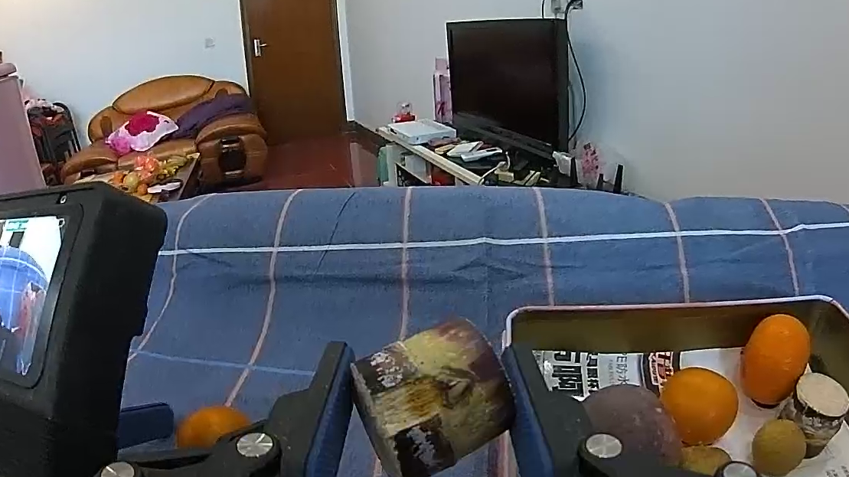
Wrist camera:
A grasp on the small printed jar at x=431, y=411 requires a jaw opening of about 0.032 m.
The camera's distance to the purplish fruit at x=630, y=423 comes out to 0.151 m.
